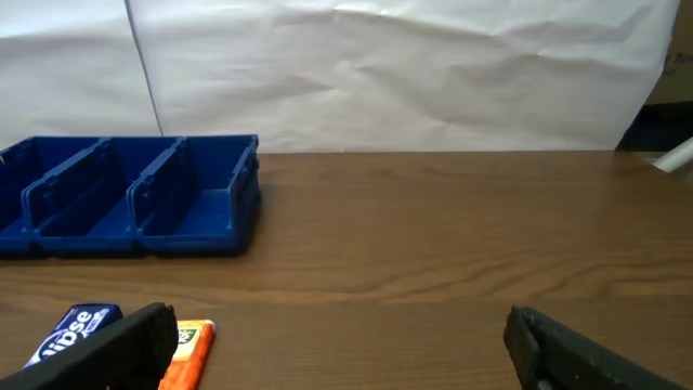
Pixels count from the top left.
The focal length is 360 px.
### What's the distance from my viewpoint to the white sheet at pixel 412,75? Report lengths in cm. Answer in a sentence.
The range from the camera to the white sheet at pixel 412,75 is 53.3 cm.

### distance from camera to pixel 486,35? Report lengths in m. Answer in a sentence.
From where the picture was taken, pixel 486,35 is about 0.506 m away.

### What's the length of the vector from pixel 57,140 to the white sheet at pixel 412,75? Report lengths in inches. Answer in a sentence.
In the real scene, pixel 57,140 and the white sheet at pixel 412,75 are separated by 19.2 in, point to point.

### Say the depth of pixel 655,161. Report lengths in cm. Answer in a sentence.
The camera sees pixel 655,161 at a depth of 58.2 cm.

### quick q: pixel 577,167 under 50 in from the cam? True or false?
true

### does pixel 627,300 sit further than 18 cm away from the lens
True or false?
true

